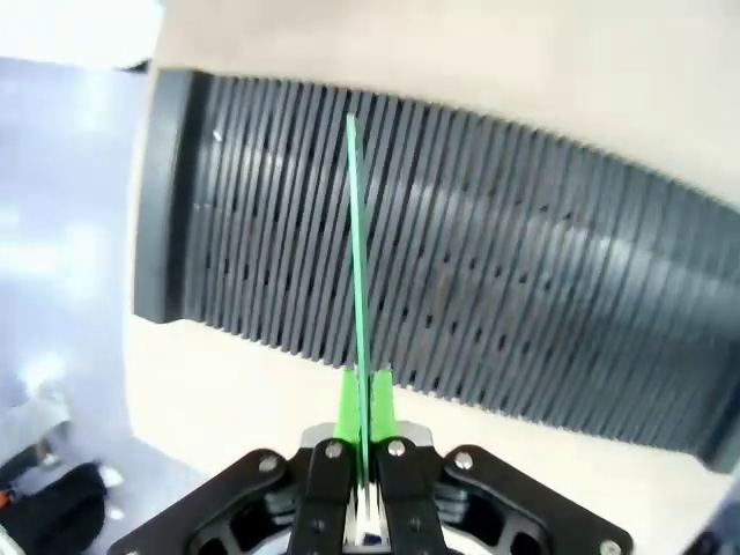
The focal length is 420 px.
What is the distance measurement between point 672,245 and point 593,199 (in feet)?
0.206

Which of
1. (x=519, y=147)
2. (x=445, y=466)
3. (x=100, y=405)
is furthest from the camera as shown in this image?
(x=100, y=405)

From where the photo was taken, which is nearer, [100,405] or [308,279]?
[308,279]

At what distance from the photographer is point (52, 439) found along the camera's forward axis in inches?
68.55

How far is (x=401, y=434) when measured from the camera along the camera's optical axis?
0.125 meters

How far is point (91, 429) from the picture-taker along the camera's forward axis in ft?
5.273

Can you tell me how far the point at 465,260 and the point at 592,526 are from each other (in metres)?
0.186

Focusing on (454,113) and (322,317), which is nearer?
(454,113)

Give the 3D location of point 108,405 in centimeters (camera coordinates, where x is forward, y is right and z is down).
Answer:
(152.6, -113.9, 52.9)

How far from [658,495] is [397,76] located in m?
0.390

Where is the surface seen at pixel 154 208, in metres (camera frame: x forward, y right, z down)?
(0.256, -0.146, -0.051)

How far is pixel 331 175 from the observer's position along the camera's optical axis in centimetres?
25.0

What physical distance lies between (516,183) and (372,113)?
0.311ft

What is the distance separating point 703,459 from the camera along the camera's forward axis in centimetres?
22.5

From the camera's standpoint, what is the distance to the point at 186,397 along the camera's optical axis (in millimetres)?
342

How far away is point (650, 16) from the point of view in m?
0.197

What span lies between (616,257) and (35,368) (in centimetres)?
236.5

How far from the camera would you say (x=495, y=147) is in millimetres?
227

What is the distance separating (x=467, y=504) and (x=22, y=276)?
2.170 m

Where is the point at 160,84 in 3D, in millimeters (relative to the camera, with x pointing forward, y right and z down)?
(234, -140, -133)

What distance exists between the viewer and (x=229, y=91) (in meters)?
0.251

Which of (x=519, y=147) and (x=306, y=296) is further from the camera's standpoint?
(x=306, y=296)

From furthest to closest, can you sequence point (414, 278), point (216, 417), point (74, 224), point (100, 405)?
1. point (100, 405)
2. point (74, 224)
3. point (216, 417)
4. point (414, 278)
